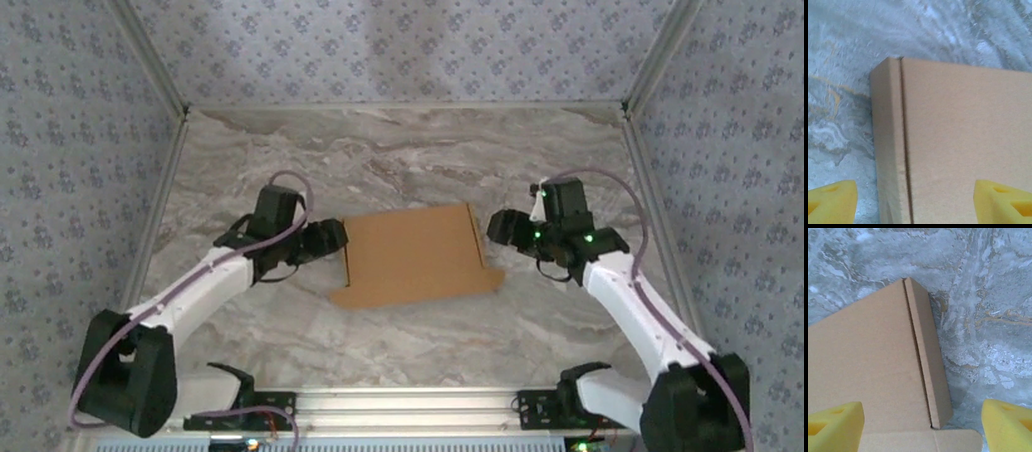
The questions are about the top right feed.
pointing line of jaws within 0.05 meters of the narrow side strip near 888,147
Return JSON.
=> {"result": true}
Tell me how far into the scene the narrow side strip near 888,147 sits, measured from the camera. Report lengths in metres. Return JSON.
=> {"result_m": 0.148}
